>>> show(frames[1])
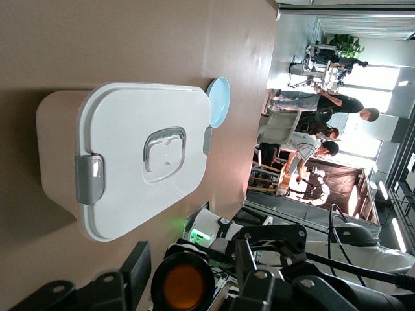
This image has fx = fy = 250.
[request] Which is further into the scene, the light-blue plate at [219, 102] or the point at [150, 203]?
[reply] The light-blue plate at [219, 102]
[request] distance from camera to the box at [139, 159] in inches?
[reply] 15.2 inches
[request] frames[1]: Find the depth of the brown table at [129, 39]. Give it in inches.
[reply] 19.9 inches
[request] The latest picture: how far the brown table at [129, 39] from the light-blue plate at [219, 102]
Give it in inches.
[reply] 18.5 inches
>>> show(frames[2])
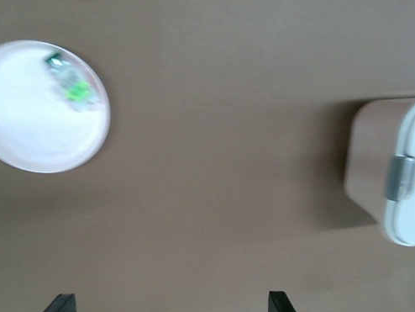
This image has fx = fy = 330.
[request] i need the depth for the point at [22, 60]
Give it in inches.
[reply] 17.6 inches
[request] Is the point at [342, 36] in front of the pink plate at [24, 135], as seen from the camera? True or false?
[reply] False
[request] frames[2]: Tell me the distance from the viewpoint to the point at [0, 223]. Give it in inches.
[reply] 19.6 inches
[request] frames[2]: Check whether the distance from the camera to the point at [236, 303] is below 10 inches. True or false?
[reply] False
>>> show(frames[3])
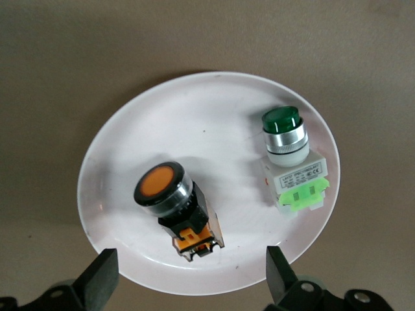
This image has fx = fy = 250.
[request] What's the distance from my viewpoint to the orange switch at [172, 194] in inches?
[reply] 5.8 inches
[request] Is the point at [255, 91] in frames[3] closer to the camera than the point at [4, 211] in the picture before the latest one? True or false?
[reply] True
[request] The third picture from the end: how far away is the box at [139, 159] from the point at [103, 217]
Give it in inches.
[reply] 3.9 inches
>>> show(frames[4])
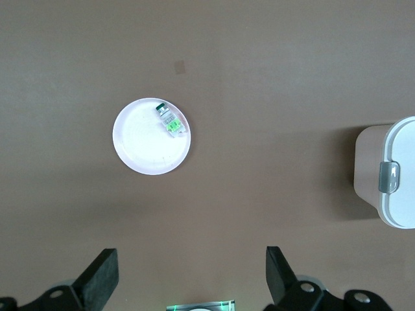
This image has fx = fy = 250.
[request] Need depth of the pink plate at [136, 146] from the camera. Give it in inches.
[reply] 24.3 inches
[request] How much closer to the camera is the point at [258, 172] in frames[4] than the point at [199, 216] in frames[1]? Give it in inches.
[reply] 14.1 inches
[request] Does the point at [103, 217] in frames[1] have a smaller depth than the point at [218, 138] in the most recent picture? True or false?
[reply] True
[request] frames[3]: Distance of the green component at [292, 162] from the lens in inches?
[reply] 6.4 inches
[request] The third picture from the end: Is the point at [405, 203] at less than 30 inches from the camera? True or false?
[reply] True
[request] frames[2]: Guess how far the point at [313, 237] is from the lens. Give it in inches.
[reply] 25.6 inches
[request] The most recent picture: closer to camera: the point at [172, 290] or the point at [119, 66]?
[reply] The point at [119, 66]
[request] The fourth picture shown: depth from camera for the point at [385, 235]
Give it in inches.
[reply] 27.6 inches
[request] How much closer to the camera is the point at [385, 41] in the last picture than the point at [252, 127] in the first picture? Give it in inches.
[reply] 31.7 inches
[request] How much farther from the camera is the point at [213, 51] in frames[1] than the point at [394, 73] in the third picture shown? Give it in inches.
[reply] 25.5 inches
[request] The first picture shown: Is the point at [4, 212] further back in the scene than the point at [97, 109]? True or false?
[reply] True
